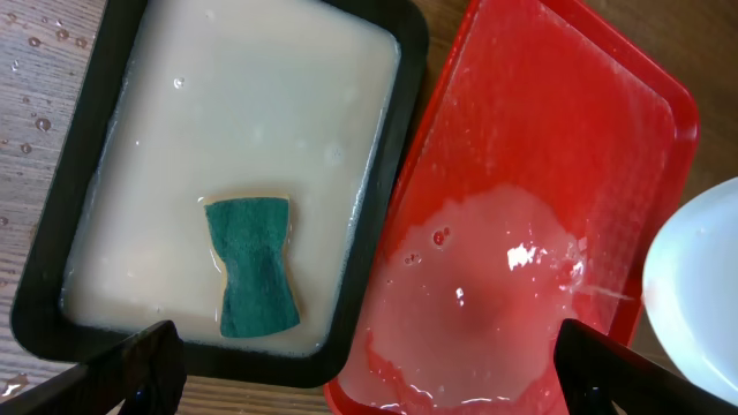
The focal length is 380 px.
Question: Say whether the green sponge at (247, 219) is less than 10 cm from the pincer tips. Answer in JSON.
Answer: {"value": false}

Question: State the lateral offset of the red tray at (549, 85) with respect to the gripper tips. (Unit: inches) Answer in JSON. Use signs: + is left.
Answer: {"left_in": -6.5}

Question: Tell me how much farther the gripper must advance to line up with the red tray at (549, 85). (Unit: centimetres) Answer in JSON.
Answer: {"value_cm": 28.9}

